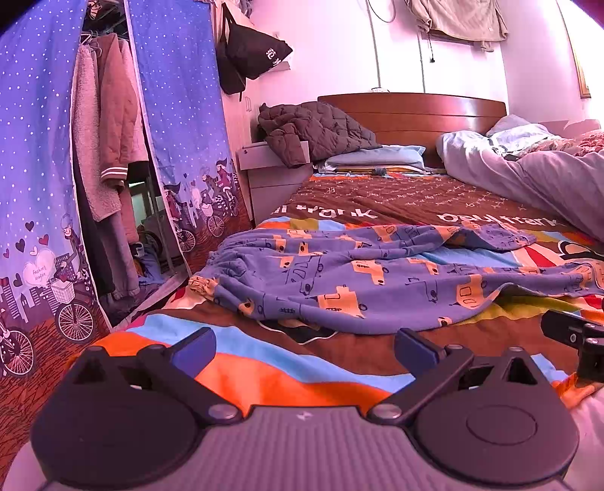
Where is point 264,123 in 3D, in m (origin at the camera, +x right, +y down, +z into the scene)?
(-0.264, -0.890, 1.646)

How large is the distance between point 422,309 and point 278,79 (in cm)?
216.3

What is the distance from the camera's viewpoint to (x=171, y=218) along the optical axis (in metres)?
0.90

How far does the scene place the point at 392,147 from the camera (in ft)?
5.46

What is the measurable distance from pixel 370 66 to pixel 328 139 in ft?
2.81

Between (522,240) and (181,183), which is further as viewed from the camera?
(181,183)

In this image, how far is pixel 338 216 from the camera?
686mm

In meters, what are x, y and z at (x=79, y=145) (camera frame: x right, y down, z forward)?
(-0.610, -0.311, 0.519)

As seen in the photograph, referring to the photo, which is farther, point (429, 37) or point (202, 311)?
point (429, 37)

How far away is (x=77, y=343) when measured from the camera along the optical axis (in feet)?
1.55

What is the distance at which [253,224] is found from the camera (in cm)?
186.4

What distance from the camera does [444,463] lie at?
0.126 feet

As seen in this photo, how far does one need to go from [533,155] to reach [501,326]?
0.85 metres

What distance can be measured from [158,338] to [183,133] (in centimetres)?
92.0

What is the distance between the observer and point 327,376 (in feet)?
0.62

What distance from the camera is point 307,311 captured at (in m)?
0.26

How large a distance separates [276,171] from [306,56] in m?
1.06

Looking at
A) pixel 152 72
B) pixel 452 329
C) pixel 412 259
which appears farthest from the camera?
pixel 152 72

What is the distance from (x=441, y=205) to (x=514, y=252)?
36.1cm

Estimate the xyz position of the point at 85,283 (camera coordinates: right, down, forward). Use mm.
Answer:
(-525, 53, 514)

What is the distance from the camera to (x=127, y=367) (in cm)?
7.5

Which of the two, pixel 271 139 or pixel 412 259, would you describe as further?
pixel 271 139

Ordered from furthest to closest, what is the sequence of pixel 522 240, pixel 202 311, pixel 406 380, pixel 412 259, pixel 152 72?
pixel 152 72
pixel 522 240
pixel 412 259
pixel 202 311
pixel 406 380
